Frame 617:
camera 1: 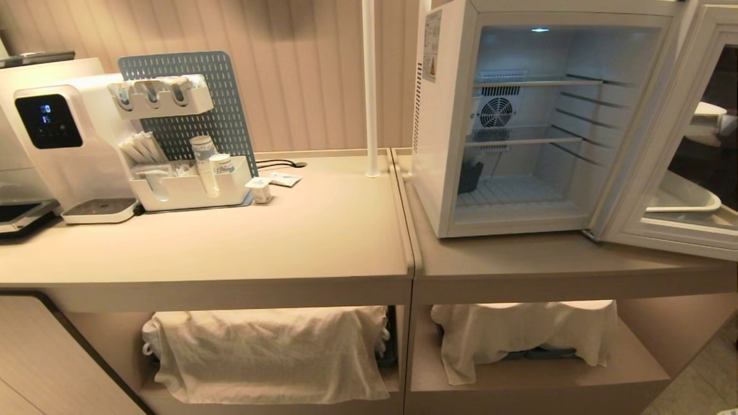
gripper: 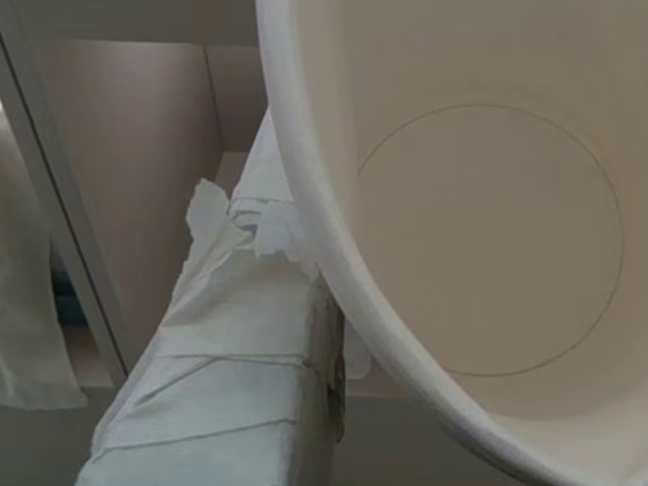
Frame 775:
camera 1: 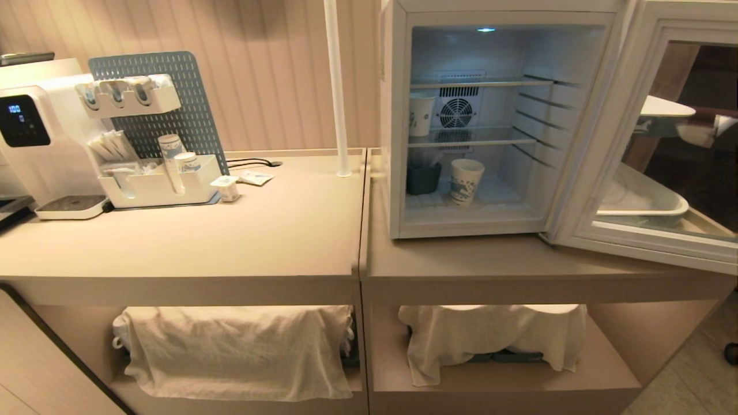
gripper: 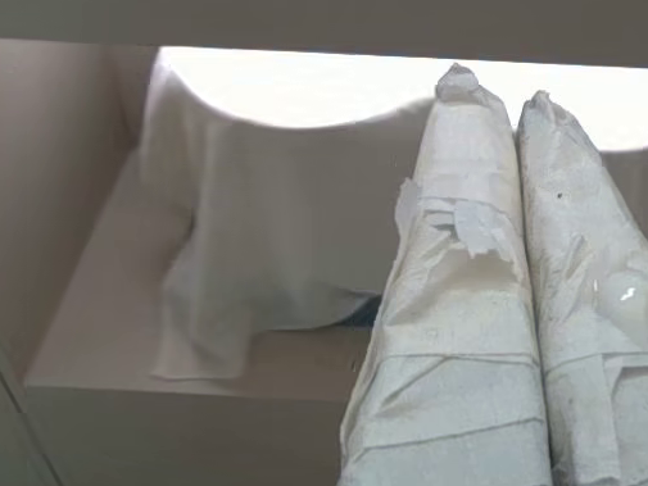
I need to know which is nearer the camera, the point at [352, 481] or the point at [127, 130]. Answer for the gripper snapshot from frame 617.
The point at [127, 130].
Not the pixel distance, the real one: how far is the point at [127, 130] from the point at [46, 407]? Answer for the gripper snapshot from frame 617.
Around 29.2 cm.
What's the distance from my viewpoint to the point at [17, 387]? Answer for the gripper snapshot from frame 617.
Around 84.0 cm.
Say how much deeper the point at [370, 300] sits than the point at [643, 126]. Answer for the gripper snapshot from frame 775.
Around 16.9 cm.
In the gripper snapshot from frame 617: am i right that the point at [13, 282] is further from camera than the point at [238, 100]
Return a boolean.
False
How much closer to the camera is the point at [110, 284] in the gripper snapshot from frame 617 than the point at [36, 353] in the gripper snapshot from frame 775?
13.4 cm.
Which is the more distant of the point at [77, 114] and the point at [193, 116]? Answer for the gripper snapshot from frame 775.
The point at [77, 114].
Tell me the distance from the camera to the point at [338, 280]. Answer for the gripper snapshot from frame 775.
Around 79.5 cm.
